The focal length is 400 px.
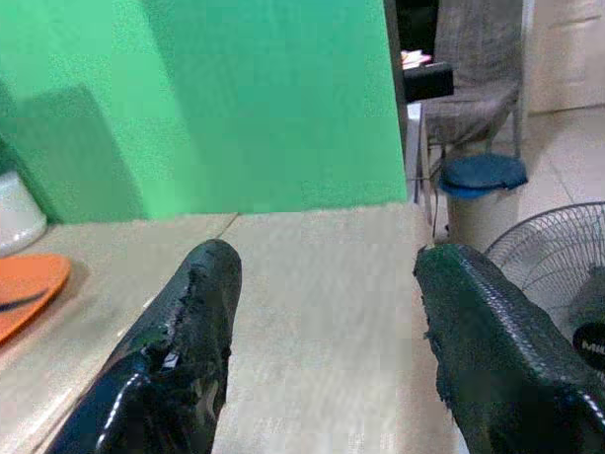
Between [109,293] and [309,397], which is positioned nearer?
[309,397]

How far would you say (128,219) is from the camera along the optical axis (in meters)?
0.587

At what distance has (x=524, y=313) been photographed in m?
0.067

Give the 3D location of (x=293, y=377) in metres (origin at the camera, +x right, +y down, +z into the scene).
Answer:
(-0.006, 0.107, 0.286)

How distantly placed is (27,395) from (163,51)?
35.3 centimetres

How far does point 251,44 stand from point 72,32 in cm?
22.3

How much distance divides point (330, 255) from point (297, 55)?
20.0cm

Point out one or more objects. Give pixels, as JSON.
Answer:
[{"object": "blue bin", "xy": [483, 174]}]

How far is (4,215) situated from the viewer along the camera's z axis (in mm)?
569

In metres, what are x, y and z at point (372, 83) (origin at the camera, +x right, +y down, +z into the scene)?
(0.067, -0.138, 0.383)

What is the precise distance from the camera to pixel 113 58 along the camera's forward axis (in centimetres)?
45.5

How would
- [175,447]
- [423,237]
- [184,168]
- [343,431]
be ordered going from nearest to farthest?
[175,447]
[343,431]
[423,237]
[184,168]

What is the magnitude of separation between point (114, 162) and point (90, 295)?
0.191 meters

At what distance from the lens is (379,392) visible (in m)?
0.259

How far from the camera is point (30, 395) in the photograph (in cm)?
32.7

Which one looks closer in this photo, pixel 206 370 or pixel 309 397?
pixel 206 370

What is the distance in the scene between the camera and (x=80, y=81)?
1.596ft

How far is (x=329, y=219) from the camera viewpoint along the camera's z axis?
46.4cm
